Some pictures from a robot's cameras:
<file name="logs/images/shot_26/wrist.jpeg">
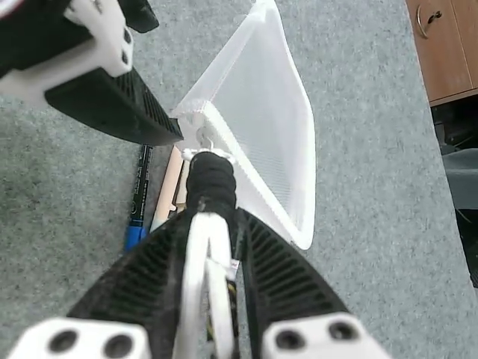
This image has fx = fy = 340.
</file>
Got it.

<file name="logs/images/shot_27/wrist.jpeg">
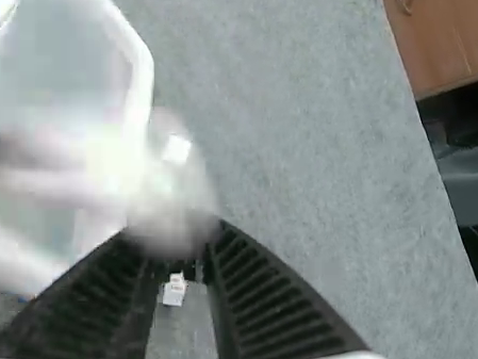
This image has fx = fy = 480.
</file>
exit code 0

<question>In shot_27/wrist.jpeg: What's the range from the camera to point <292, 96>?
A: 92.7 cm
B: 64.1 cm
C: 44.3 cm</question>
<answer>C</answer>
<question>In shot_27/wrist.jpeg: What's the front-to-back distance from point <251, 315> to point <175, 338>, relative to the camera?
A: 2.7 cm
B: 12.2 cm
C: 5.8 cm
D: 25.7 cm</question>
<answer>D</answer>
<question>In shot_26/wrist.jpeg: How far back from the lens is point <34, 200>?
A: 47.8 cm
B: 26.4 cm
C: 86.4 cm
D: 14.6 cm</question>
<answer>B</answer>
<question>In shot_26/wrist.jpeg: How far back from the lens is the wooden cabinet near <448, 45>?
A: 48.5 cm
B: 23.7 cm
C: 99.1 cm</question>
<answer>C</answer>
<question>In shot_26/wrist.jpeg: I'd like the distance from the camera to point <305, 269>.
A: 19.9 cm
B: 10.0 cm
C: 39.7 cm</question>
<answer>B</answer>
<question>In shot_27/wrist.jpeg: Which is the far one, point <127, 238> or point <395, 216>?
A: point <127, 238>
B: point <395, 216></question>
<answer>B</answer>
